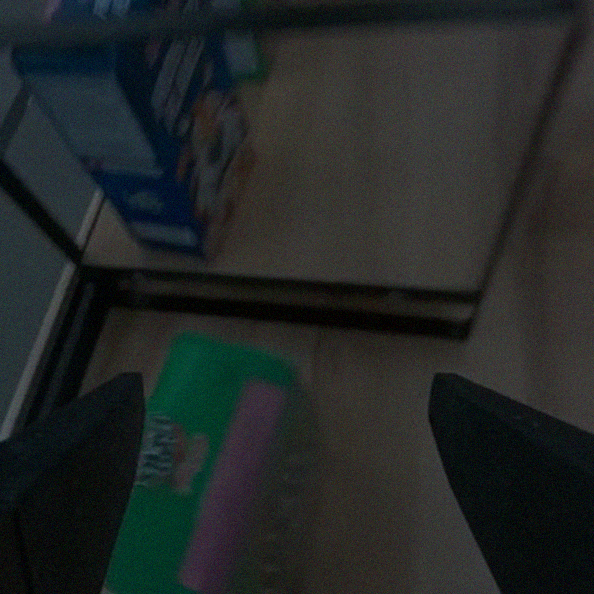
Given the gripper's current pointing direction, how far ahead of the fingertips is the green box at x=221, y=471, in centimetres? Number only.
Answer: 2.0
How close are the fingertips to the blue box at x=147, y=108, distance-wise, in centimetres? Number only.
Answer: 12.3
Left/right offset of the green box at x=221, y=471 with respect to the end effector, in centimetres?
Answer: 1.5 left
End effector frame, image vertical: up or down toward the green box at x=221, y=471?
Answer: down
